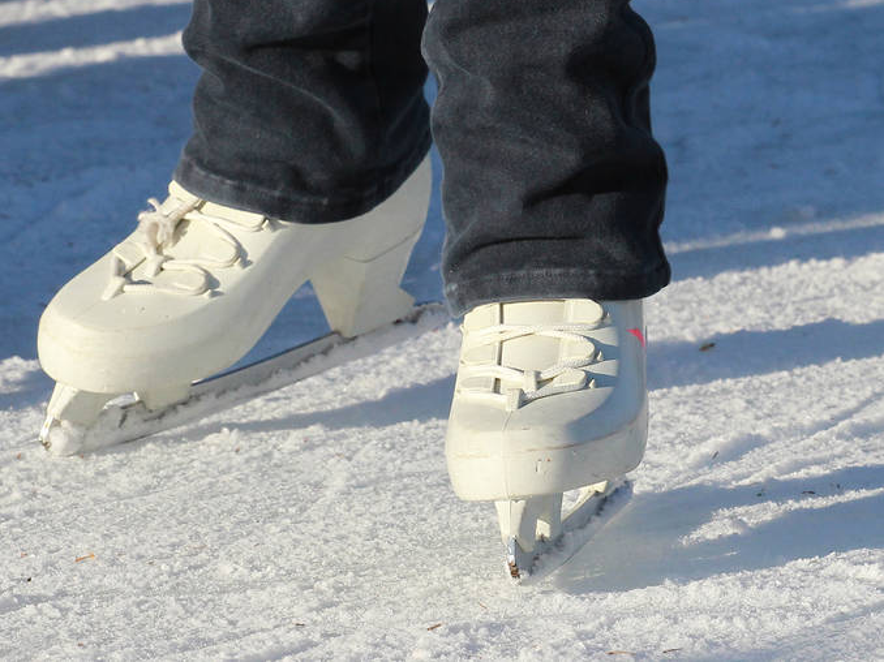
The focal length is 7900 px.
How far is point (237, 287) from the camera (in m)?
4.628
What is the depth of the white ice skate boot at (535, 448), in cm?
448.1
